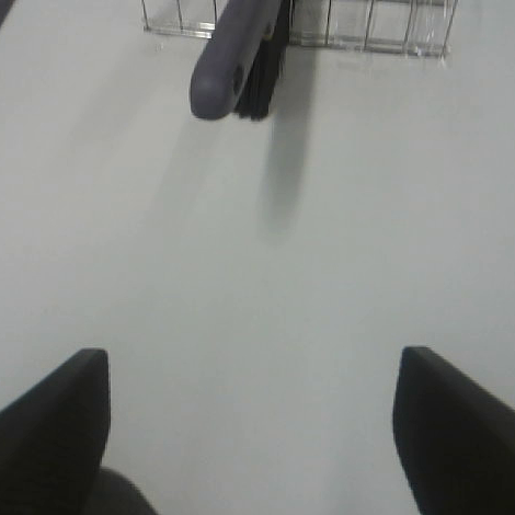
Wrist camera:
Input: Where is the brush @ column 229, row 56 vertically relative to where my hand is pointing, in the wrist camera image? Use a full sentence.
Output: Seen from the wrist camera, the brush @ column 229, row 56 sits off the gripper axis vertically, at 60 mm up.
Input: What's the approach distance from the fingertips to the brush @ column 229, row 56? Use a full sentence.
Output: Along the gripper's pointing direction, the brush @ column 229, row 56 lies ahead of the fingertips by 236 mm.
Input: What lateral correction lines the TCP up with the brush @ column 229, row 56? Use a full sentence.
Output: Centering the tool tip on the brush @ column 229, row 56 calls for a sideways translation of 8 mm left.
